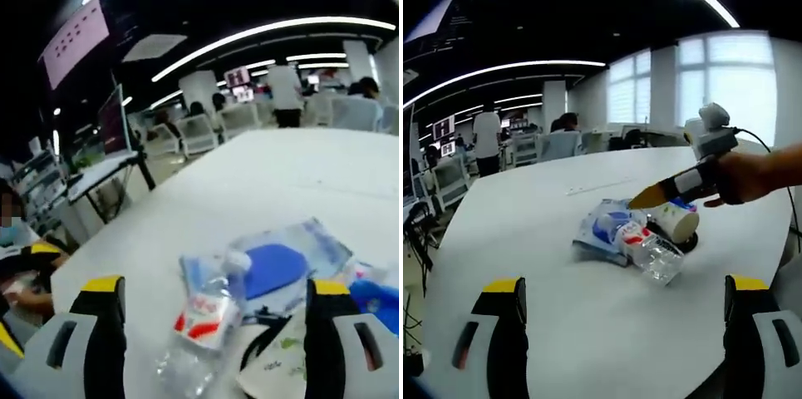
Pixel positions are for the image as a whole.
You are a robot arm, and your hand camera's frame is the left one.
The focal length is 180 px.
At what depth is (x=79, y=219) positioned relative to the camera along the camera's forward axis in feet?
4.599

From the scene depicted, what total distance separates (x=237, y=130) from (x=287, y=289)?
2.169 m

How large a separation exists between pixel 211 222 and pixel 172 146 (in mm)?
2574

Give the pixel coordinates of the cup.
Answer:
[277,370]

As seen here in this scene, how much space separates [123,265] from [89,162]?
2.788 metres

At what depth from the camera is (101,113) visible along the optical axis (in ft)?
2.103

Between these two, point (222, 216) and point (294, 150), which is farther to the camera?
point (294, 150)

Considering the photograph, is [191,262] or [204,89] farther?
[204,89]

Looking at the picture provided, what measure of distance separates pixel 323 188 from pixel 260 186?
0.150 metres

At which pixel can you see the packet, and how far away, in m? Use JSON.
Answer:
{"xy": [282, 264], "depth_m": 0.198}

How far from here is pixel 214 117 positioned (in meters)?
2.028

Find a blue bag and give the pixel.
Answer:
[392, 304]

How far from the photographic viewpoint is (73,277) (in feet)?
1.062

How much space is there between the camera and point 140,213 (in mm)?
492

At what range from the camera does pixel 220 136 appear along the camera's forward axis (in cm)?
215.5

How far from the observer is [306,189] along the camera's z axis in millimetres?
331

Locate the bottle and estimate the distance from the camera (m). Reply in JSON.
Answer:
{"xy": [204, 309], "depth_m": 0.138}

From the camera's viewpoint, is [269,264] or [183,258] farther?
[183,258]

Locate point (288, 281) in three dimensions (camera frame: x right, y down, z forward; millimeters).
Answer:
(106, 99, 175)

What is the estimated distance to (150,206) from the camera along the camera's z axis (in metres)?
0.508

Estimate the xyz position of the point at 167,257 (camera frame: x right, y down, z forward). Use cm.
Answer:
(-5.8, 10.3, 30.1)
